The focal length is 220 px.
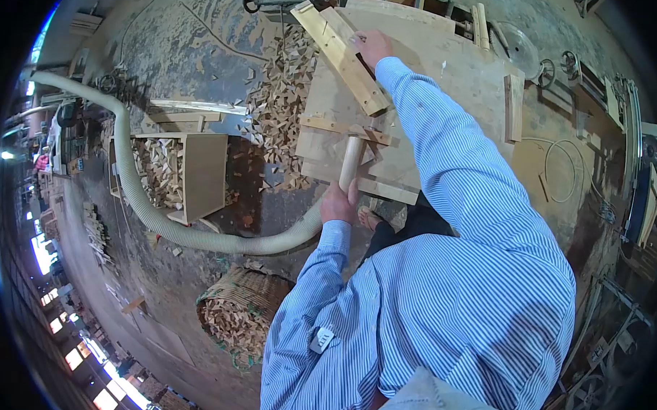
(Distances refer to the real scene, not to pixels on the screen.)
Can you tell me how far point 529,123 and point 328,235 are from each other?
5.729 feet

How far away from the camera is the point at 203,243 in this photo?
1831mm

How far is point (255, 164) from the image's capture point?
1519mm

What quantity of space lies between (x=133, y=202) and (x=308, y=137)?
1294mm

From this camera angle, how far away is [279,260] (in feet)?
5.63

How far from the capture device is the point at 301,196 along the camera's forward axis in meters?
1.55

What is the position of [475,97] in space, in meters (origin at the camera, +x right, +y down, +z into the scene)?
(0.401, -0.301, 0.463)

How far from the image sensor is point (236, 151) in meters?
1.48

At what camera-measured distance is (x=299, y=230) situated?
1553mm

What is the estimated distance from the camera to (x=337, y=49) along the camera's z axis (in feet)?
1.61

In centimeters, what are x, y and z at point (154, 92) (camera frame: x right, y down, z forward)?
(-187.6, -120.6, 161.9)

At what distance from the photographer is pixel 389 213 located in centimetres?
144.8

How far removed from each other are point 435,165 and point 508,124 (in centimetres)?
42.1

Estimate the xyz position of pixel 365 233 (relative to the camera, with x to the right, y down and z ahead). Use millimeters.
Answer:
(265, 204, 1566)

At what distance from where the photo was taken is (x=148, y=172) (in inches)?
47.10
